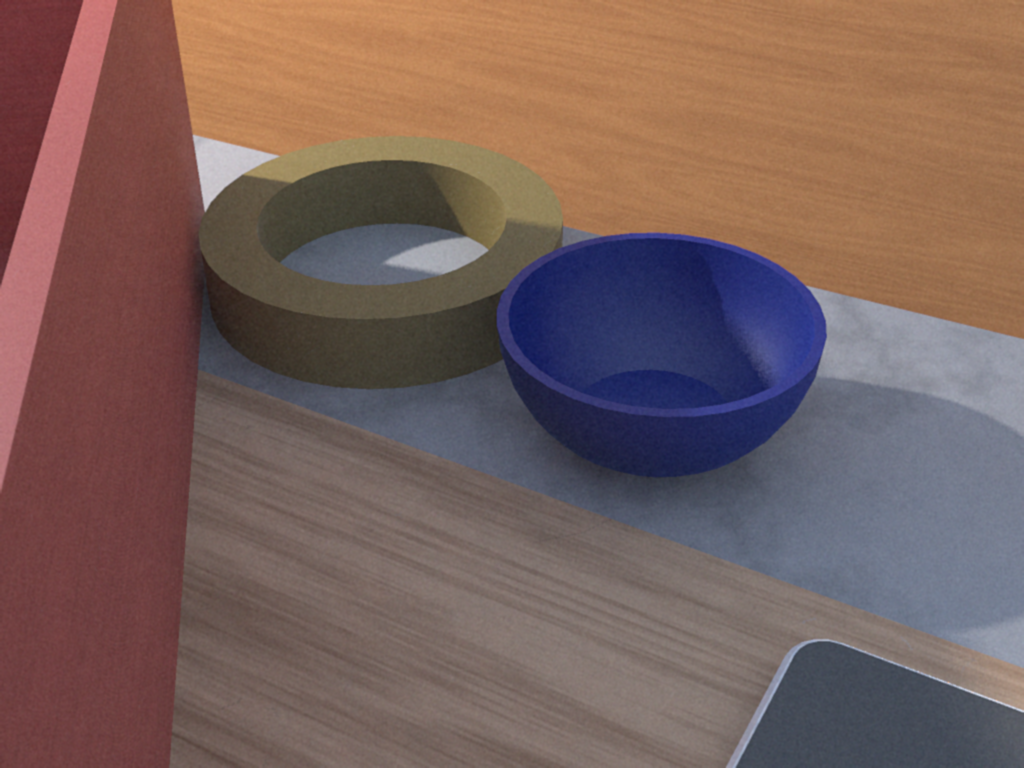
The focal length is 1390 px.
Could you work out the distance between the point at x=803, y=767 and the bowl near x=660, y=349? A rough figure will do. 146 mm
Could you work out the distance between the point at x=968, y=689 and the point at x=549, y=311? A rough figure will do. 148 mm
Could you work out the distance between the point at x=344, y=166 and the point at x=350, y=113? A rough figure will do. 308 mm
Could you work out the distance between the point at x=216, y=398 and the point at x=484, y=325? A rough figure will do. 78 mm
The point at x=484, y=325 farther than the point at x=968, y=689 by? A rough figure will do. 89 mm
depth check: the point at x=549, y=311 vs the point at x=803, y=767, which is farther the point at x=549, y=311
